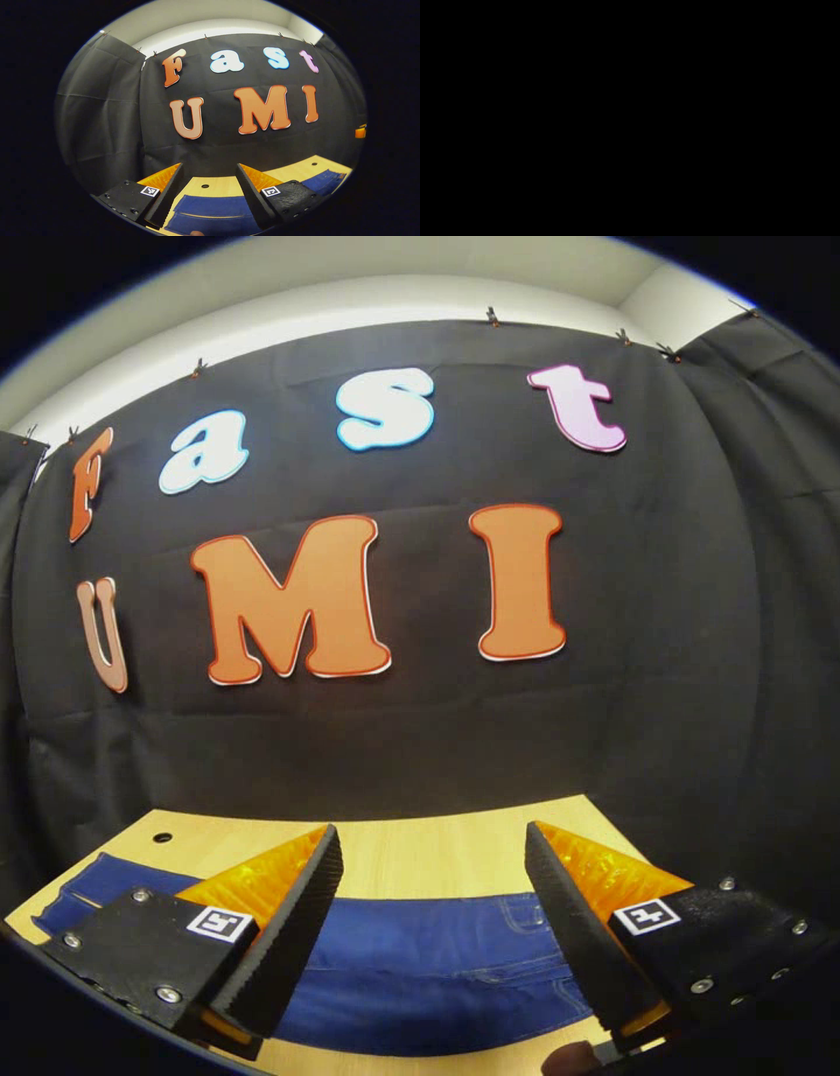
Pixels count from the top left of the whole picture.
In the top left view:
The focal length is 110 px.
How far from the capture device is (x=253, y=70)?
69.1 centimetres

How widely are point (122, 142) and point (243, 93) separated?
1.161 meters

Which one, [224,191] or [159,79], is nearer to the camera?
[224,191]

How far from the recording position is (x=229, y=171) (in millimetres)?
734

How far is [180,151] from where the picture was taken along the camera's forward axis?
839 millimetres

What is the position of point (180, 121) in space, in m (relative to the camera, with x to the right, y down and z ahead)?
(-0.234, 0.015, 0.820)

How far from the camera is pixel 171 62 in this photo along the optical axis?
87.3 centimetres

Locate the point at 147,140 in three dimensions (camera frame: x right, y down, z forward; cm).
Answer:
(-63.6, 24.6, 91.2)

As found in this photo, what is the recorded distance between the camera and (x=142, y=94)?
956 mm

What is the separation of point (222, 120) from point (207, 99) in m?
0.208

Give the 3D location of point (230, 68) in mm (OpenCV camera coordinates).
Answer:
(161, -463, 723)

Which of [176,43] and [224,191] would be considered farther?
[176,43]

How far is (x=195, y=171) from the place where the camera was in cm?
78.4

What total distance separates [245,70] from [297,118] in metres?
0.615

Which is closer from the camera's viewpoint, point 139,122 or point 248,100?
point 248,100

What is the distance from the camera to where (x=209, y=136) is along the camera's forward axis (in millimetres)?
762

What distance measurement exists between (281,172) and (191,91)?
1.081m

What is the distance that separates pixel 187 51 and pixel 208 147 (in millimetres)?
1040

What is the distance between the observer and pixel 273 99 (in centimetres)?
67.6

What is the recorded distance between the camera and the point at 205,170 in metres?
0.766

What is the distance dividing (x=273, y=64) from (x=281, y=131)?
24.46 inches
